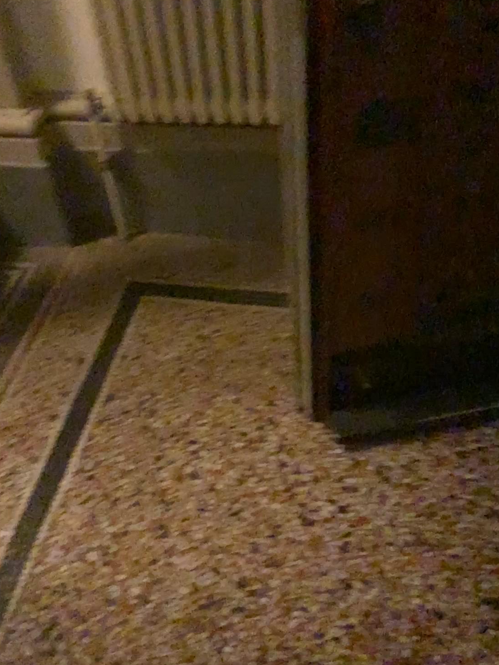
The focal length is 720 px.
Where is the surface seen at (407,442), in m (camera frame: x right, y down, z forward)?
(0.35, 0.24, 1.63)

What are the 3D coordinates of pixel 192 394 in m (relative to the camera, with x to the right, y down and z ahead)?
(-0.14, 0.15, 1.76)

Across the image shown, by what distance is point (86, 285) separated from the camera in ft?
6.76

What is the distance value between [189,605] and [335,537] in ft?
1.04

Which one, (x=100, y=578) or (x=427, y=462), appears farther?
(x=427, y=462)

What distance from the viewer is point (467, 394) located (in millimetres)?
1641

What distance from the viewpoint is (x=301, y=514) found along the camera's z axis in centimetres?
152

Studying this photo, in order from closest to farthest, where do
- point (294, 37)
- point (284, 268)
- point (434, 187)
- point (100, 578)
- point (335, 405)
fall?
point (294, 37), point (434, 187), point (100, 578), point (335, 405), point (284, 268)

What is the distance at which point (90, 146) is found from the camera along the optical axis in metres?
1.99

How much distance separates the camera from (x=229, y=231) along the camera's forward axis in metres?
2.12

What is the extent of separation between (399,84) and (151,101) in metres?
0.92

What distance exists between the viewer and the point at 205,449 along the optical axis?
1.65 meters

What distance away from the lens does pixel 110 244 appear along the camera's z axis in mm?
2181

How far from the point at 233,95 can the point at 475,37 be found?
826mm

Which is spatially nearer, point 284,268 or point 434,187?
point 434,187

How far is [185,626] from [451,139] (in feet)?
3.22

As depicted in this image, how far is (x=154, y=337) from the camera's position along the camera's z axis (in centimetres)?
190

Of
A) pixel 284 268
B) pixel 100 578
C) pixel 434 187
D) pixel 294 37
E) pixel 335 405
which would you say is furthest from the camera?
pixel 284 268

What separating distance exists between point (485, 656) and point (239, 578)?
456mm

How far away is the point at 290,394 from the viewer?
1.74m

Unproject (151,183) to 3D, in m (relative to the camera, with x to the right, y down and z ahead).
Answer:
(-0.28, -0.43, 2.05)

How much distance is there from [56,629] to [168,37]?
1298mm
